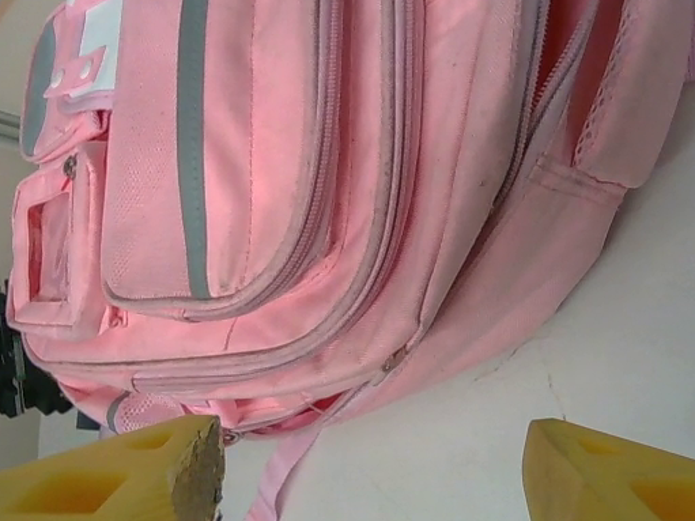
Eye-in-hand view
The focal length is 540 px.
<question>Picture the gripper moving 4 centimeters forward the way it points: would its fingertips end up past the bag at (336, 153)? (Y/N)</question>
<answer>N</answer>
<question>Looking at this image, is the gripper to the left of the bag at (336, 153)? (Y/N)</question>
<answer>N</answer>
